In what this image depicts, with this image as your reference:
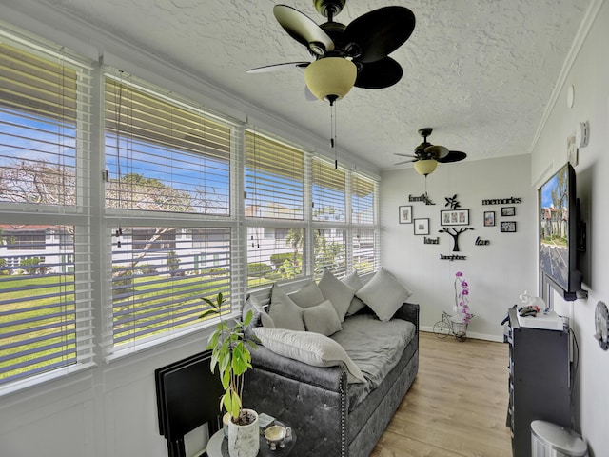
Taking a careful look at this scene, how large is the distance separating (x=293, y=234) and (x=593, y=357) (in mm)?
2437

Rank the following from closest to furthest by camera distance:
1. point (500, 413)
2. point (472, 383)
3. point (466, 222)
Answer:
point (500, 413)
point (472, 383)
point (466, 222)

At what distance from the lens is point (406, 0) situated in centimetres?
152

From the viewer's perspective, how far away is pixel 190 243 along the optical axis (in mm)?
2242

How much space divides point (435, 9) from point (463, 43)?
1.30ft

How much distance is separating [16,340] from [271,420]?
1.29 m

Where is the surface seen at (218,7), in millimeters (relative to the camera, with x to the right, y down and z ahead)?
(-421, -1082, 1557)

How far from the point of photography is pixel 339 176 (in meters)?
4.27

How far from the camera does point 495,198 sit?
4625mm

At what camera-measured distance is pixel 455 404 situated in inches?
115

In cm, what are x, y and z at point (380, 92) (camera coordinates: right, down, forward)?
(59, -106, 249)

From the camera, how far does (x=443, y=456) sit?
2.23 m

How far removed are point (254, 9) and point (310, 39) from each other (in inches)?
21.2

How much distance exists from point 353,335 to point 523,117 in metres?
2.67

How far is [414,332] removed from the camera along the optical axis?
3.45 m

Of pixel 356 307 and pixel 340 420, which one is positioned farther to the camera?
pixel 356 307

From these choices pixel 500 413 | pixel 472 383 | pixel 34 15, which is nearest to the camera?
pixel 34 15

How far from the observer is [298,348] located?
1.96 metres

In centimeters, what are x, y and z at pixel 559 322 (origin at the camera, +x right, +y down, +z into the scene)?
(162, 60, 203)

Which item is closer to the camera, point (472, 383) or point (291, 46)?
point (291, 46)

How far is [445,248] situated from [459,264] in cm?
31

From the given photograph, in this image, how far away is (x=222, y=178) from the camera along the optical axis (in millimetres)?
2504

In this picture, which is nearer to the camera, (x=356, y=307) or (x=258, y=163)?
(x=258, y=163)
